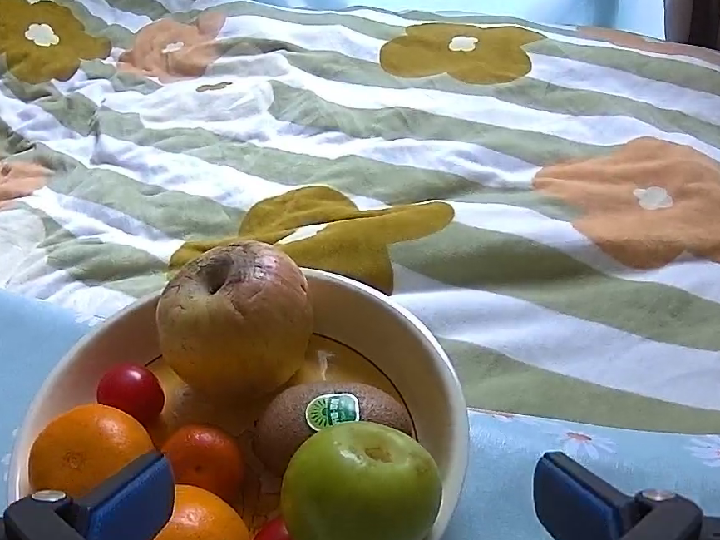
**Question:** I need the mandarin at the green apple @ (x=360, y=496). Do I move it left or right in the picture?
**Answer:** Right

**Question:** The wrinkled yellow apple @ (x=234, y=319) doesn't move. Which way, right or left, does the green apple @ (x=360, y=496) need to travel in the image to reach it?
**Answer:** Left

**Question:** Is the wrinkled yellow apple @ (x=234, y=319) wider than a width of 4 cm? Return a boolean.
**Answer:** True

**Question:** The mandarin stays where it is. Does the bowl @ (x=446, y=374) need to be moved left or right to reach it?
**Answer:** Left

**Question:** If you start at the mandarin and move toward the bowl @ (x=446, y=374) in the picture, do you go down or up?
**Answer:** Up

